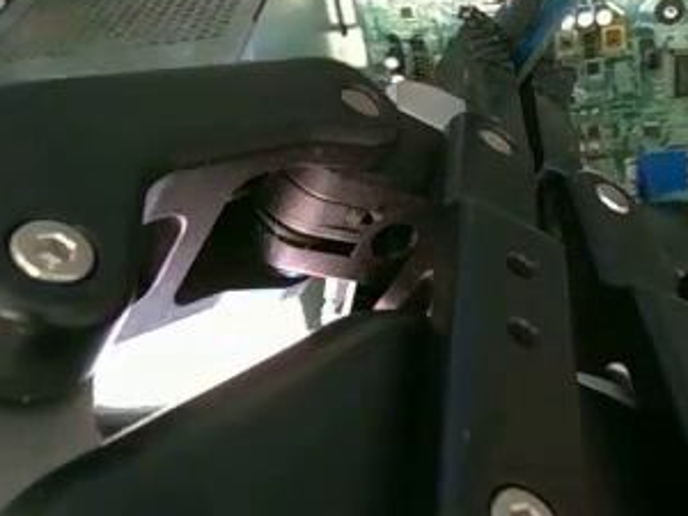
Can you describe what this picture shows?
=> A close-up of black mechanical gripper parts with metal screws, with green circuit boards and a perforated metal panel behind them.
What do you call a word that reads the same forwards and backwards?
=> A word that reads the same in both directions is called a palindrome.
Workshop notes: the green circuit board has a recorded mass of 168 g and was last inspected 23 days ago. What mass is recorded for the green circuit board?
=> The recorded mass of the green circuit board is 168 g.
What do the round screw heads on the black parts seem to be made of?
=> Silvery metal
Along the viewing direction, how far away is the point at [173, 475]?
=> 66 millimetres
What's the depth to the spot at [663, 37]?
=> 350 millimetres
